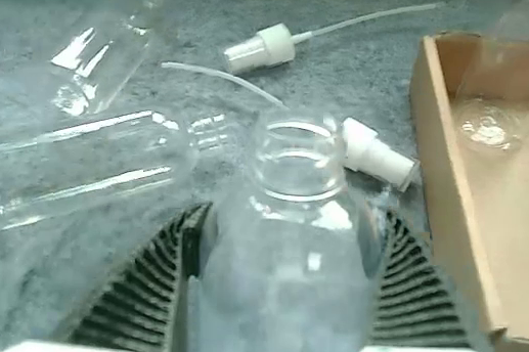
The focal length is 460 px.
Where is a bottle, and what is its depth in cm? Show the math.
Location: (292, 244)
Edge pixels: (202, 238), (382, 246)
Size in pixels = sqrt((382 - 202)**2 + (246 - 238)**2) = 180 px
True size ~ 4.2 cm
Depth = focal length * true size / size in pixels = 460 * 4.2 / 180 = 10.7 cm
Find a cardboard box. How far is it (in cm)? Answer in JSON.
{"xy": [510, 215], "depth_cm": 22.3}
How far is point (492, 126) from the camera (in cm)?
25.9
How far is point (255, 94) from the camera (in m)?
0.274
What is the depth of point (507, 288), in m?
0.199
